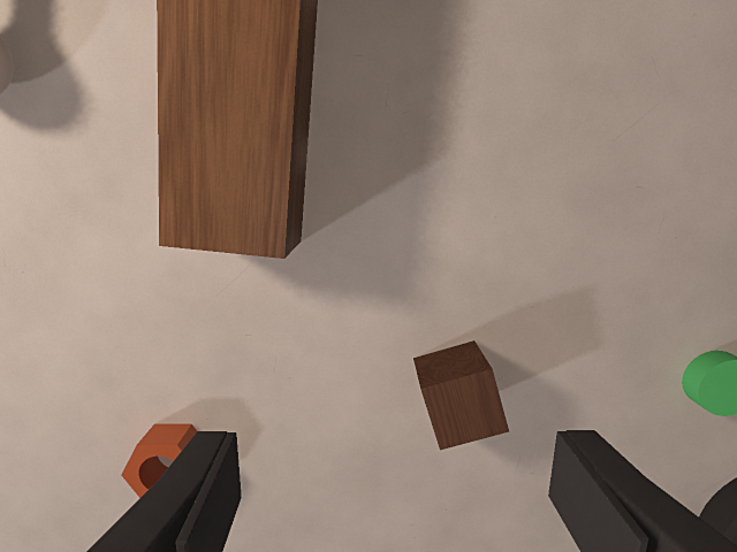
[request] For this image, determine the depth of the nut at column 156, row 445.
A: 8.4 cm
B: 23.3 cm
C: 16.6 cm
D: 11.8 cm
[reply] B
[request] For this image, determine the depth of the block at column 461, row 395.
A: 11.0 cm
B: 20.9 cm
[reply] B
[request] For this image, determine the depth of the point at column 204, row 59.
A: 8.4 cm
B: 16.3 cm
C: 31.7 cm
[reply] B
[request] For this image, determine the depth of the cap at column 721, row 383.
A: 54.2 cm
B: 35.5 cm
C: 15.3 cm
D: 23.3 cm
[reply] D
